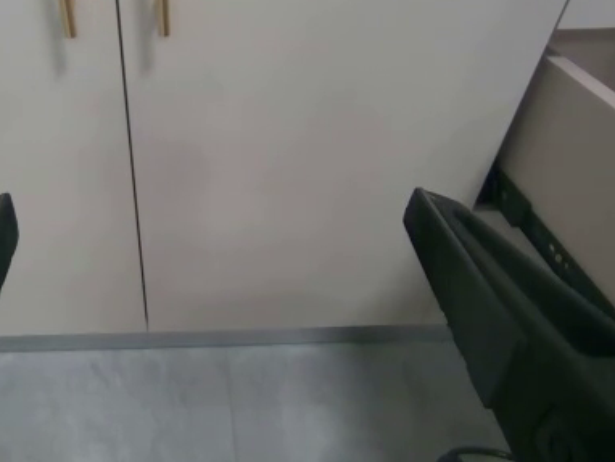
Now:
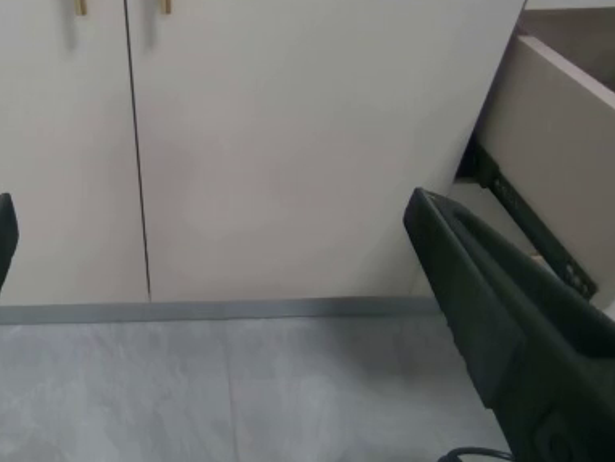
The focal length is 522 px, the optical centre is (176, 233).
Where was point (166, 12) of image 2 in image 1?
[164, 33]
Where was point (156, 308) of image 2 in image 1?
[155, 333]
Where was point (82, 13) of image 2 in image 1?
[71, 35]
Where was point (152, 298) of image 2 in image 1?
[149, 326]
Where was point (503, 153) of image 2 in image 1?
[532, 187]
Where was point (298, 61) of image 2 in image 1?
[308, 84]
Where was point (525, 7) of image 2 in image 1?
[559, 24]
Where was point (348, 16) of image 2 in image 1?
[364, 36]
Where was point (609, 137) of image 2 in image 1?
out of view
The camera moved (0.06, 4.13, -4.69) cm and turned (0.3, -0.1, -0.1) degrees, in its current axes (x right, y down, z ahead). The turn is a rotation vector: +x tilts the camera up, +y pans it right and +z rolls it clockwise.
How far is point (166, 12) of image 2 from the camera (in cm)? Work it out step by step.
Match in image 1: (164, 33)
Lens distortion: small
Corrected for the turn = (164, 33) rotated by (-0.3, 0.1, 0.1) degrees = (165, 36)
Disparity in y = 36 − 12 = 24 px
Pixels from centre = 36 − 233 = -197 px
Depth = (focal length × move down − pixels from centre × move ahead) ÷ disparity = (522 × 4.13 − (-197) × (-4.69)) ÷ 24 = (2155.86 − 923.93) ÷ 24 = 1231.93 ÷ 24 = 51.3 cm
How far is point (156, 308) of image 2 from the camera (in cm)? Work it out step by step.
Match in image 1: (155, 333)
Lens distortion: small
Corrected for the turn = (155, 333) rotated by (-0.3, 0.1, 0.1) degrees = (156, 336)
Disparity in y = 336 − 308 = 28 px
Pixels from centre = 336 − 233 = 103 px
Depth = (focal length × move down − pixels from centre × move ahead) ÷ disparity = (522 × 4.13 − 103 × (-4.69)) ÷ 28 = (2155.86 − (-483.07)) ÷ 28 = 2638.93 ÷ 28 = 94.2 cm
